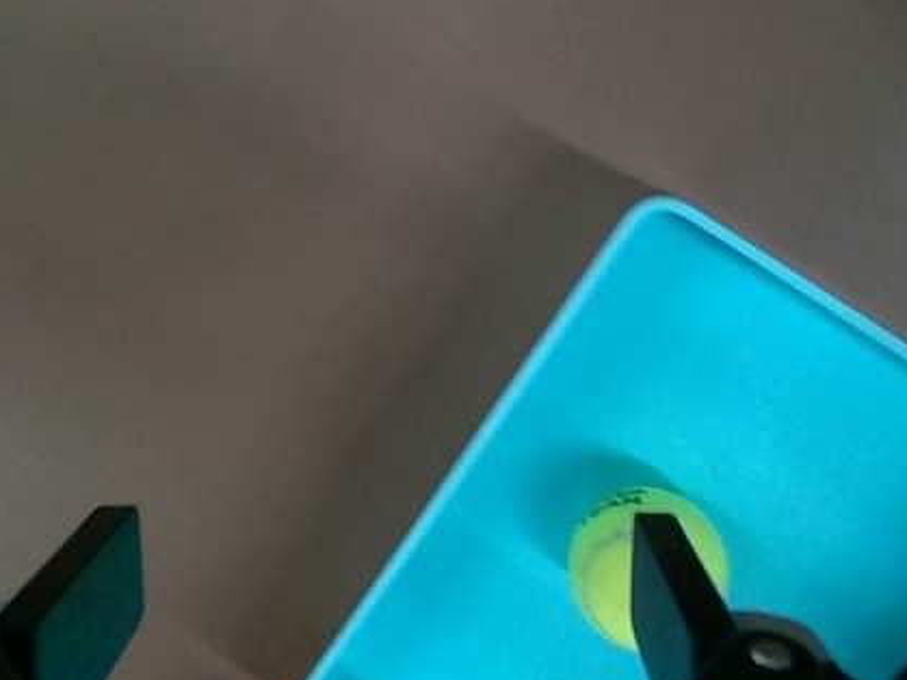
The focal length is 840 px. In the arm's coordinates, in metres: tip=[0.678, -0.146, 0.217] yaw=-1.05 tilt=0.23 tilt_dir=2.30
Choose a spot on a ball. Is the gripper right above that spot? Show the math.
Ball: pixel (607, 548)
Where the gripper would land: (526, 286)
Error right in the image: about 0.038 m
Error up in the image: about -0.093 m
Image right, in the arm's axes = (cos(yaw), sin(yaw)) = (cos(-1.05), sin(-1.05)) = (0.498, -0.867)
Image up, in the arm's axes = (-sin(yaw), cos(yaw)) = (0.867, 0.498)
Move = error right * image right + error up * image up = 0.038 * (0.498, -0.867) + (-0.093) * (0.867, 0.498) = (-0.062, -0.079) m
Goal = tip + move = (0.678, -0.146) + (-0.062, -0.079) = (0.616, -0.225) m
Length of the move = sqrt((-0.062)^2 + (-0.079)^2) = 0.100 m
Lined up (within 0.02 m)? 0.100 >= 0.02, so no
